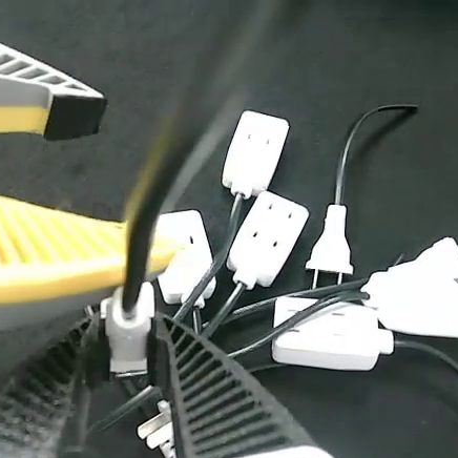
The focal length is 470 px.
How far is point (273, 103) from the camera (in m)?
0.306
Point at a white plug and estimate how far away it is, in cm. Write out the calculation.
Position in the image: (256, 146)
Opposite edges: (229, 147), (278, 163)
Apparent size = sqrt((278 - 229)^2 + (163 - 147)^2) = 52 px
Real size: about 3.1 cm
Depth = focal length * real size / apparent size = 470 * 3.1 / 52 = 28.0 cm
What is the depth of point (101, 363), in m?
0.118
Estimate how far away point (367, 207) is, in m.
0.279
